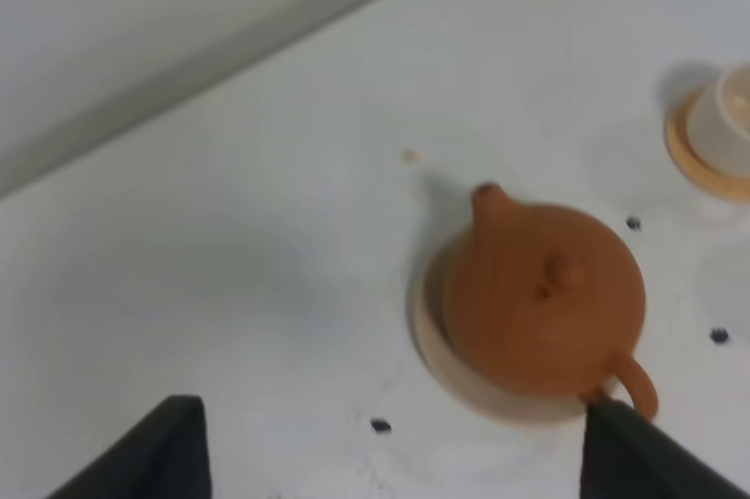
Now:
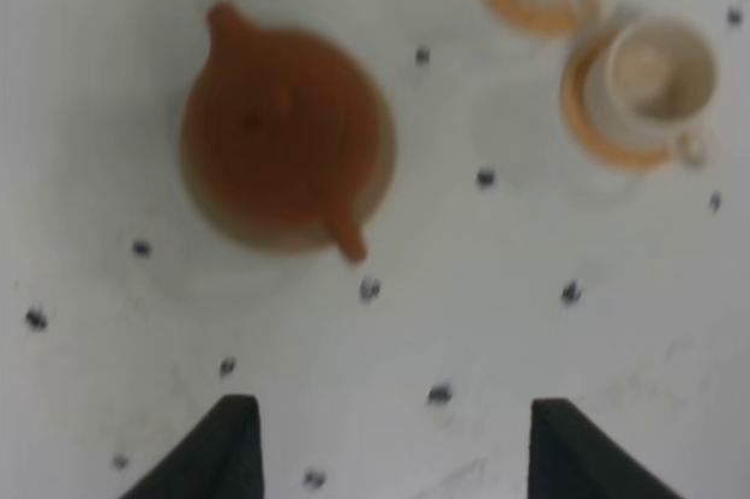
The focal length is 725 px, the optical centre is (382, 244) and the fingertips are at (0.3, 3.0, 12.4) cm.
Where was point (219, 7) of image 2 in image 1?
[484, 186]
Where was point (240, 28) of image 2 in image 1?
[509, 203]
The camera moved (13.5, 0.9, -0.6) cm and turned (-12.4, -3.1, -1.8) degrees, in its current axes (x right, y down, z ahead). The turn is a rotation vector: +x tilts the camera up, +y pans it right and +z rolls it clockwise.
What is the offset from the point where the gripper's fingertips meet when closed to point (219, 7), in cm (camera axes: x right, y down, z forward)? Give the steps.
In image 1: (484, 186)
Lens distortion: small
Corrected for the turn = (484, 186) rotated by (12.4, 3.1, 1.8) degrees = (534, 25)
Disparity in x = 534 - 219 = 315 px
Pixels from centre = 534 - 382 = 152 px
Depth = (focal length × move right - pixels from centre × move ahead) / disparity = (725 × 13.5 - 152 × (-0.6)) / 315 = (9787.5 - (-91.2)) / 315 = 9878.7 / 315 = 31.4 cm
Right of the camera = (x - centre x) × depth / focal length = (219 - 382) × 31.4 / 725 = -7.1 cm
Down from the camera = (y - centre y) × depth / focal length = (7 - 244) × 31.4 / 725 = -10.3 cm
Offset = (right, down, depth) - fingertips = (-7.1, -10.3, 31.4) - (0.3, 3.0, 12.4) = (-7.4, -13.3, 19.0) cm
Between the fingers? no
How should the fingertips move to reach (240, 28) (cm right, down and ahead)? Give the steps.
In image 1: (509, 203)
Lens distortion: small
Corrected for the turn = (509, 203) rotated by (12.4, 3.1, 1.8) degrees = (559, 45)
Disparity in x = 559 - 240 = 319 px
Pixels from centre = 559 - 382 = 177 px
Depth = (focal length × move right - pixels from centre × move ahead) / disparity = (725 × 13.5 - 177 × (-0.6)) / 319 = (9787.5 - (-106.2)) / 319 = 9893.7 / 319 = 31.0 cm
Right of the camera = (x - centre x) × depth / focal length = (240 - 382) × 31.0 / 725 = -6.1 cm
Down from the camera = (y - centre y) × depth / focal length = (28 - 244) × 31.0 / 725 = -9.2 cm
Offset = (right, down, depth) - fingertips = (-6.1, -9.2, 31.0) - (0.3, 3.0, 12.4) = (-6.4, -12.2, 18.6) cm
Between the fingers? no
